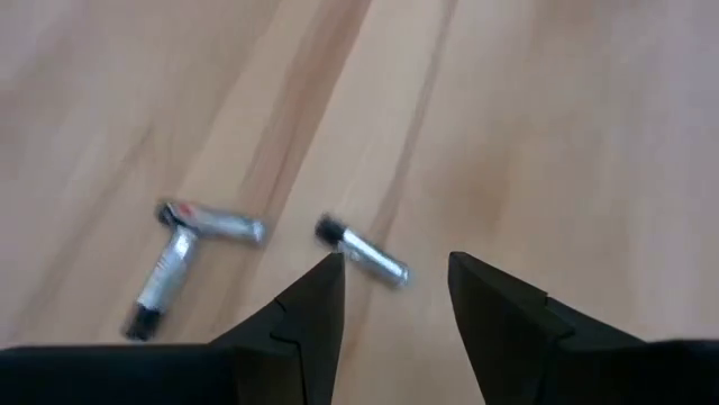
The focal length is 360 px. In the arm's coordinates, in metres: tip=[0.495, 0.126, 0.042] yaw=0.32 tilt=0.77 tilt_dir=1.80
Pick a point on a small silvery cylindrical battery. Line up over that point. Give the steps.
Small silvery cylindrical battery: pixel (333, 232)
Going straight down, the gripper lands at: (378, 291)
Error right in the image: about -0.019 m
Error up in the image: about 0.023 m
Image right, in the arm's axes = (cos(yaw), sin(yaw)) = (cos(0.32), sin(0.32)) = (0.949, 0.315)
Image up, in the arm's axes = (-sin(yaw), cos(yaw)) = (-0.315, 0.949)
Move = error right * image right + error up * image up = -0.019 * (0.949, 0.315) + 0.023 * (-0.315, 0.949) = (-0.025, 0.016) m
New position = tip + move = (0.495, 0.126) + (-0.025, 0.016) = (0.470, 0.142) m
Distance to move = sqrt((-0.025)^2 + 0.016^2) = 0.030 m
Lined up already (within 0.02 m)? 0.030 >= 0.02, so no
